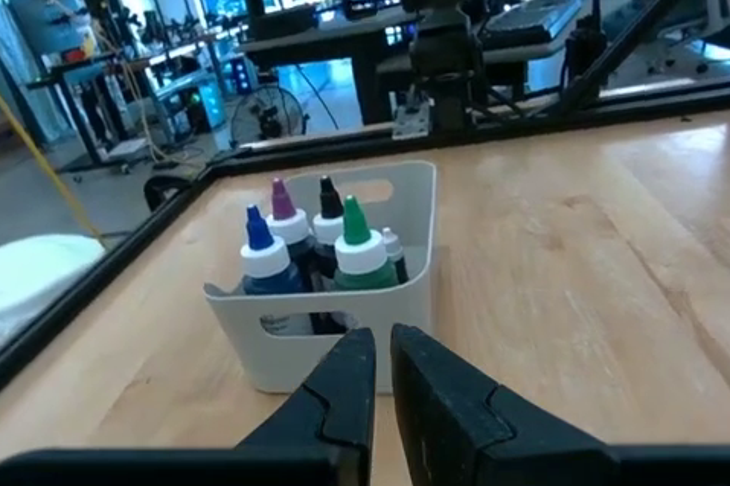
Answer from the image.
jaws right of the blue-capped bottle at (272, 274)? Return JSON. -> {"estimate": true}
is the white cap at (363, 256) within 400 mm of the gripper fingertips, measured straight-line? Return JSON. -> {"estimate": true}
